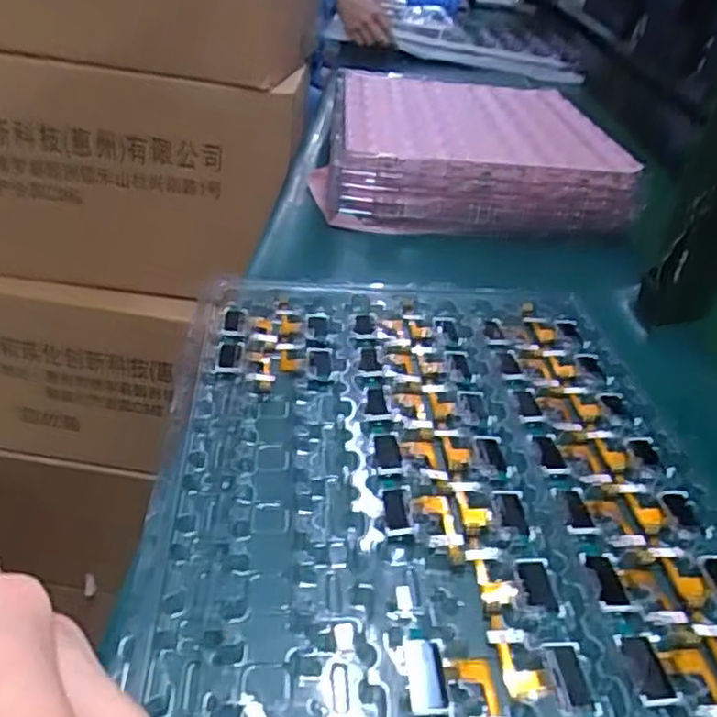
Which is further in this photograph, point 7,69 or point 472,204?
point 7,69

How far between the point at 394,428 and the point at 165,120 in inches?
20.15

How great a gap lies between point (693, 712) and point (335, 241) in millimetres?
470

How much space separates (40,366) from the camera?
882 mm

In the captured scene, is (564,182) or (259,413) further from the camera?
(564,182)

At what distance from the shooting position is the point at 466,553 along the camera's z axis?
13.32 inches

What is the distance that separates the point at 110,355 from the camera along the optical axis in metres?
0.863

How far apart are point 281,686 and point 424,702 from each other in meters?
0.057

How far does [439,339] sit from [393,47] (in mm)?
1131

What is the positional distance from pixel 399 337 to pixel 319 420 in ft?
0.360

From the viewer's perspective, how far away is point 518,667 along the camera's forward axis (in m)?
0.292

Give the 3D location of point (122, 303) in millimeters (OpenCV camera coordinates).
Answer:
(-297, -70, 873)

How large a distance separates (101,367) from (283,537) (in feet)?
2.008

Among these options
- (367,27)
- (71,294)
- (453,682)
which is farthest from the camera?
(367,27)

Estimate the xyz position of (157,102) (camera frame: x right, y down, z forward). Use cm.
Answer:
(-21.7, -27.6, 74.9)

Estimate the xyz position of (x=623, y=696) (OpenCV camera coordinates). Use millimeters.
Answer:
(107, 137, 282)

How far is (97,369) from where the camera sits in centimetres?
87.7

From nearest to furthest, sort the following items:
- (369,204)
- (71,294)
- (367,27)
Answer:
(369,204) < (71,294) < (367,27)

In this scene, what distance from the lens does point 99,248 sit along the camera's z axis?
33.12 inches

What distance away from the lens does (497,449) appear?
0.402 meters

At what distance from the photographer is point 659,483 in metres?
0.391

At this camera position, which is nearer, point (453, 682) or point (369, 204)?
point (453, 682)

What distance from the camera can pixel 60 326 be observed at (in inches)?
33.49
